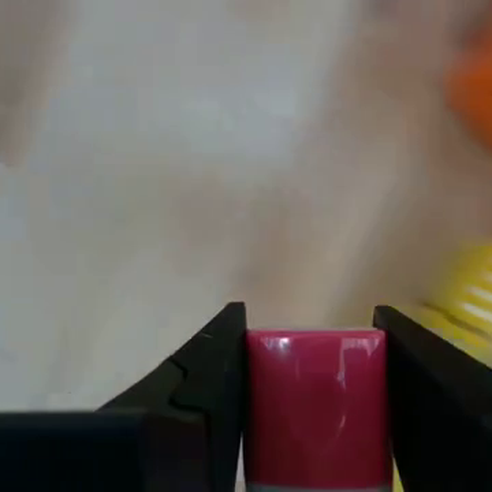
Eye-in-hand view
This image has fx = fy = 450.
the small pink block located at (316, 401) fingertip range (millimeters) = 29
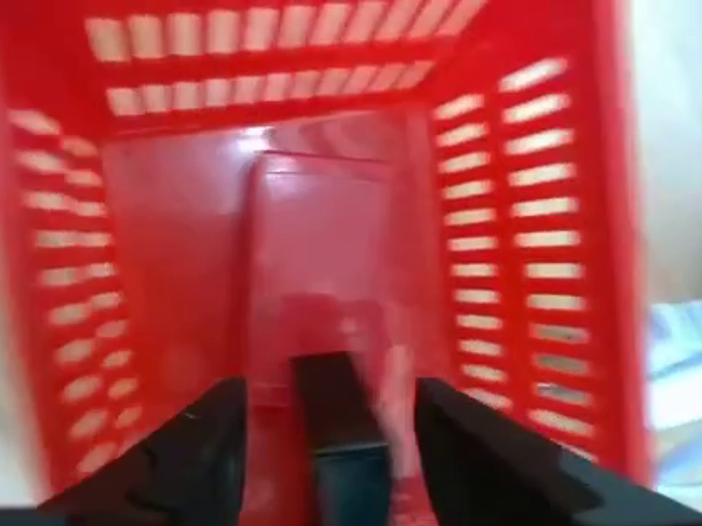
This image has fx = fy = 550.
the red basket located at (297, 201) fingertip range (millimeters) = 49
